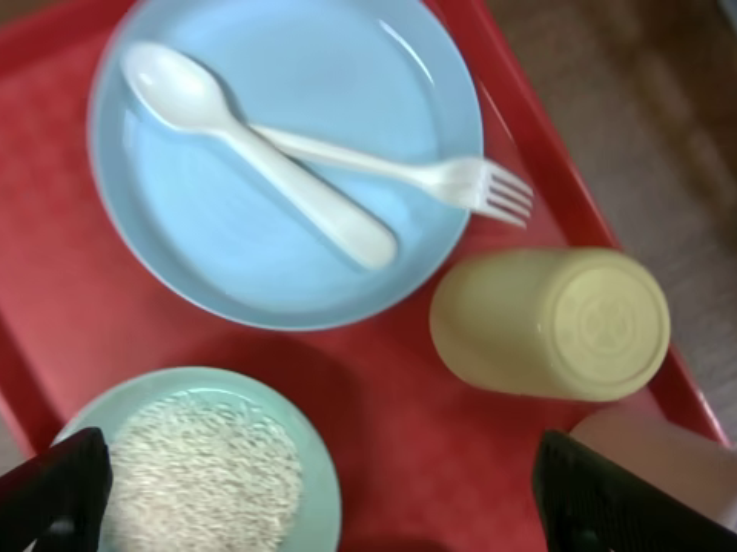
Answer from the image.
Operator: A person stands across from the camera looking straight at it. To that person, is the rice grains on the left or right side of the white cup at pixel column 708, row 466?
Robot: right
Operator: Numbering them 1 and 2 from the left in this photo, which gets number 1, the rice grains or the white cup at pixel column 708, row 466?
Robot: the rice grains
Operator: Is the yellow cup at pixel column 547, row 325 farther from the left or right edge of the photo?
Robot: left
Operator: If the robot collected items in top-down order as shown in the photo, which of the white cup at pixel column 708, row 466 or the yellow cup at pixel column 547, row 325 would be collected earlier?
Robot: the yellow cup
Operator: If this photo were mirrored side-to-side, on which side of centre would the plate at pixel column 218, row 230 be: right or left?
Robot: right
